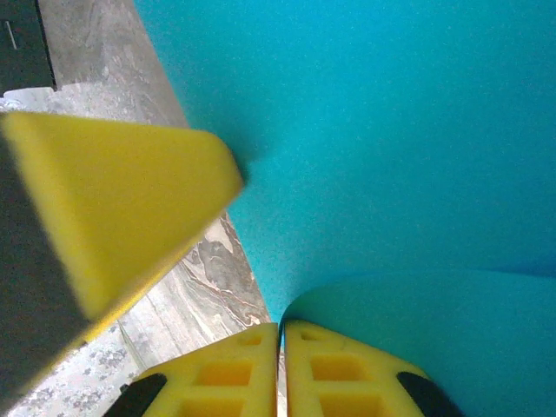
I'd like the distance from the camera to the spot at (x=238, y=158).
approximately 0.090 meters
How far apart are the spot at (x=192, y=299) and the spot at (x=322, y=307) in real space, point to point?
approximately 0.111 meters
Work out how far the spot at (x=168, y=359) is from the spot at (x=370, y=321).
approximately 0.297 meters
